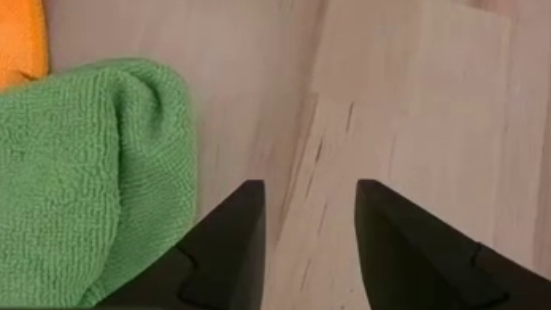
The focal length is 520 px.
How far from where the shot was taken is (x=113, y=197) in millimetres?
185

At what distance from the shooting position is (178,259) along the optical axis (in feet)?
0.232

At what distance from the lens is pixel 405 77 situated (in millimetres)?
243

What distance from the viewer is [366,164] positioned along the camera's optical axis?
23.2 centimetres

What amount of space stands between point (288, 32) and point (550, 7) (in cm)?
13.8

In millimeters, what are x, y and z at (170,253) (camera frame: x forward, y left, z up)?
(72, 14, -13)

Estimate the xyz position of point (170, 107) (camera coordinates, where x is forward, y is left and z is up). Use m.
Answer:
(0.200, 0.041, 0.019)

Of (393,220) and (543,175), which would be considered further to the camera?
(543,175)

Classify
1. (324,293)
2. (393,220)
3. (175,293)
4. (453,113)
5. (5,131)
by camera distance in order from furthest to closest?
(453,113)
(324,293)
(5,131)
(393,220)
(175,293)

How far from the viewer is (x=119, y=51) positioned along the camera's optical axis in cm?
23.3

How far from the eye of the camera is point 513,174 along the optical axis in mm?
237

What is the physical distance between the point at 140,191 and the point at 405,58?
138 mm

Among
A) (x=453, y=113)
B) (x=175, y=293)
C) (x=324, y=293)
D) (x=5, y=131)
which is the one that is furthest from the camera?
(x=453, y=113)

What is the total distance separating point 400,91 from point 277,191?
0.249 ft

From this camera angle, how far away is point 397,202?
0.095 meters

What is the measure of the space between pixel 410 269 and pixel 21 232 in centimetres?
14.2

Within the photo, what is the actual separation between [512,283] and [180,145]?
14.9cm

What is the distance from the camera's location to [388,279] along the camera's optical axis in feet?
0.287

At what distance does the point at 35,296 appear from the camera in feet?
0.574

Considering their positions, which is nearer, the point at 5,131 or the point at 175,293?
the point at 175,293

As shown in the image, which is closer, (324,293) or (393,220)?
(393,220)

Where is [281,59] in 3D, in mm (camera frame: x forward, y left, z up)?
(239, -3, 45)

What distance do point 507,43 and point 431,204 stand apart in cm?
9.3
